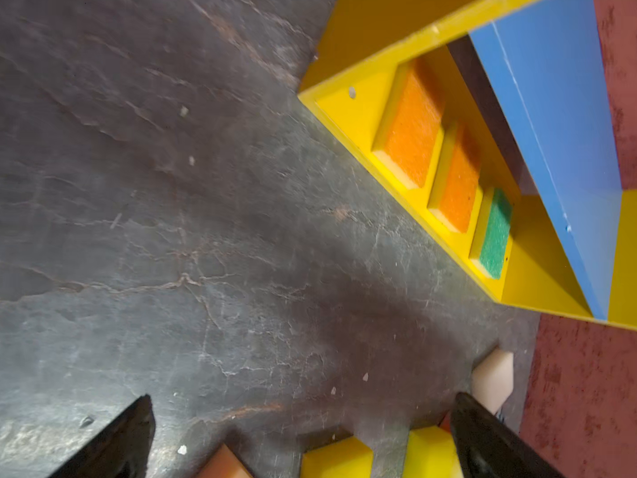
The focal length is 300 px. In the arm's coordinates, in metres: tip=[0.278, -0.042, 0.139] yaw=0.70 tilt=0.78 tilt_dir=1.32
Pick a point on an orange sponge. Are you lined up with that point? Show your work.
Orange sponge: pixel (409, 132)
Spot straight below the gripper: (171, 316)
Error right in the image ≈ 0.216 m
Error up in the image ≈ 0.140 m
Image right, in the arm's axes = (cos(yaw), sin(yaw)) = (cos(0.70), sin(0.70)) = (0.765, 0.644)
Image up, in the arm's axes = (-sin(yaw), cos(yaw)) = (-0.644, 0.765)
Move = error right × image right + error up × image up = 0.216 × (0.765, 0.644) + 0.140 × (-0.644, 0.765) = (0.075, 0.246) m
Goal = tip + move = (0.278, -0.042) + (0.075, 0.246) = (0.353, 0.204) m
Distance to move = √(0.075² + 0.246²) = 0.257 m
Lined up (within 0.02 m)? 0.257 ≥ 0.02, so no
